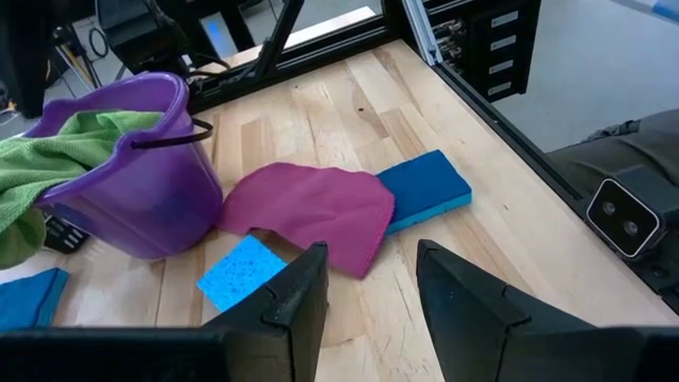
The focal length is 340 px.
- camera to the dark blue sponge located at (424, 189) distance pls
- Estimated at 0.309 m.
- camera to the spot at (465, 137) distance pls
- Estimated at 0.359 m.
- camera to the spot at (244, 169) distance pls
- Estimated at 0.418 m.
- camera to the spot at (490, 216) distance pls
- Estimated at 0.288 m.
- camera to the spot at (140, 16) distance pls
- Estimated at 0.440 m.
